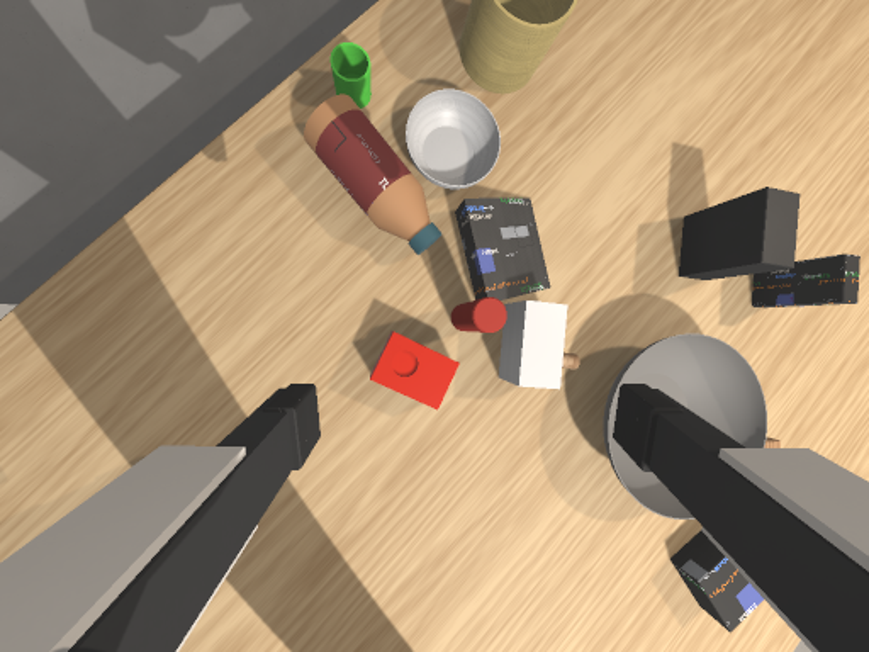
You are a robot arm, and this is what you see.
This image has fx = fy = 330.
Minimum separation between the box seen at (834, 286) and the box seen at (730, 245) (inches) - 2.6 inches
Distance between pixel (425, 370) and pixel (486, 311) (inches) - 3.1 inches
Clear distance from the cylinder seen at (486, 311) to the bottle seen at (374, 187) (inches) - 2.4 inches
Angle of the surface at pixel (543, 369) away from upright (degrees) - 90°
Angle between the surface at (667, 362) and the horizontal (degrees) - 35°
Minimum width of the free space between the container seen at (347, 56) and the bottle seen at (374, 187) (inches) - 0.5 inches
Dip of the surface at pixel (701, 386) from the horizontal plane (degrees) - 35°
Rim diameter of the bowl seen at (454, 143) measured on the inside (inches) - 3.5 inches
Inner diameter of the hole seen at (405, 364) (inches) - 0.9 inches
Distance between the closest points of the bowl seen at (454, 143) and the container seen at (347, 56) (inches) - 1.8 inches
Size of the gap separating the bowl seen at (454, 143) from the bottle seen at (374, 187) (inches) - 0.4 inches
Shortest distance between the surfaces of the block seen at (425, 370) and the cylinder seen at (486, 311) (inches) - 1.2 inches
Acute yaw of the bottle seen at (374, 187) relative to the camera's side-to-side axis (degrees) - 49°
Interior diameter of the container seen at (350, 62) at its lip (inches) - 1.2 inches
